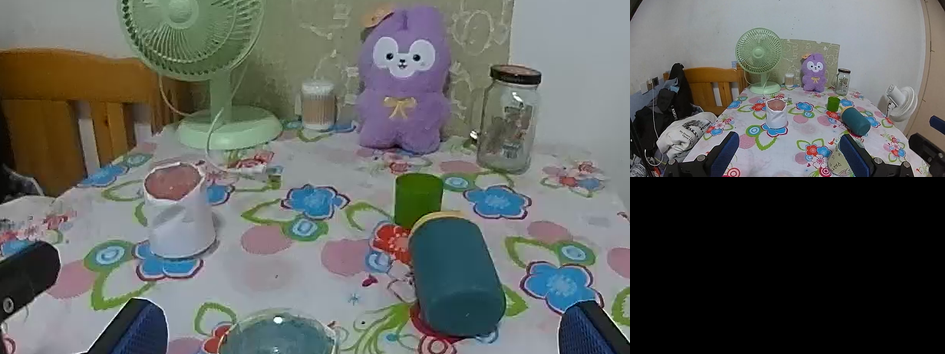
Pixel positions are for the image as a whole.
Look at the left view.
is the purple plush @ (402,80) thinner than 0.2 meters across
a: No
b: Yes

b

Please report the distance between the lens and the small green cup @ (417,199).
a: 0.478 meters
b: 0.130 meters
c: 0.068 meters
d: 0.249 meters

a

How far from the camera would you say the white-wrapped cup @ (178,207) is?
a: 0.195 meters
b: 0.397 meters

b

